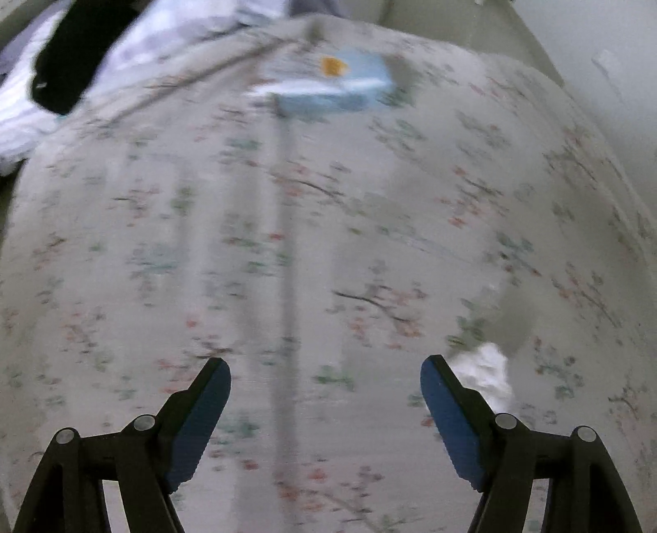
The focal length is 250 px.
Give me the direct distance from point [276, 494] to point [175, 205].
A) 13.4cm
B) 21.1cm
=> B
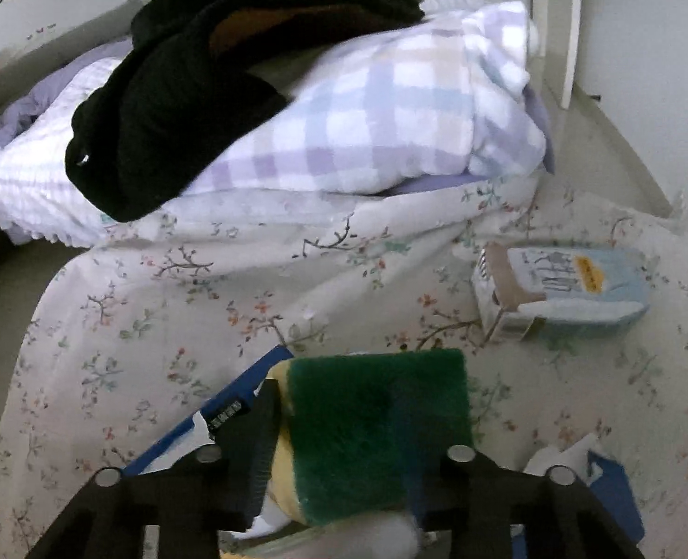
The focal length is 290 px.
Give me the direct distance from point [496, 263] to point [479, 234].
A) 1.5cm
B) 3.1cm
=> B
